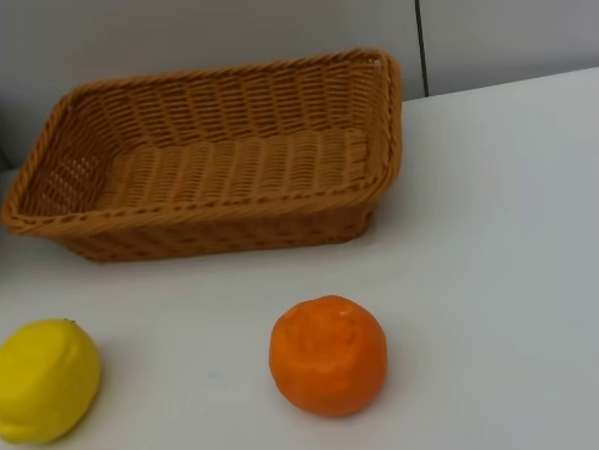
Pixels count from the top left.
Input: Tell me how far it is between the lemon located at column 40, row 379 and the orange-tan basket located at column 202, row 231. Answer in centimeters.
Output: roughly 15.0 centimeters
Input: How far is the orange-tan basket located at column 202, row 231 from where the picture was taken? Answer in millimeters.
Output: Depth: 523 millimeters.
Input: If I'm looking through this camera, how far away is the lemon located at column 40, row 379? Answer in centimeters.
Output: Close to 43.8 centimeters.
